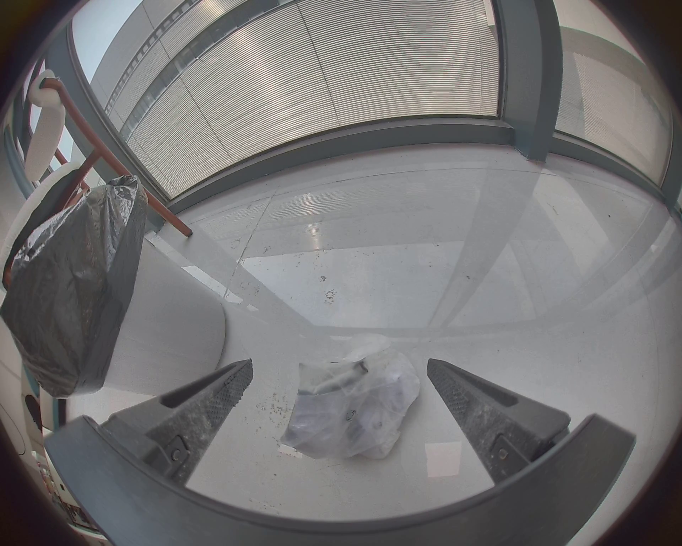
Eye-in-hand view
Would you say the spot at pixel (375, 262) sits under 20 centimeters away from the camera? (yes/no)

no

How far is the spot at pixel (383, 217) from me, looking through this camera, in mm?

281 millimeters

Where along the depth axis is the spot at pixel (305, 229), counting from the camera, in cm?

31.5 centimeters

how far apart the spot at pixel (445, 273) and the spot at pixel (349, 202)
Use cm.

20.8 centimeters

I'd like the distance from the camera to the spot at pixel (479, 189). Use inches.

10.2 inches

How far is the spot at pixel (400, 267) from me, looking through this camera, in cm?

22.6 centimeters

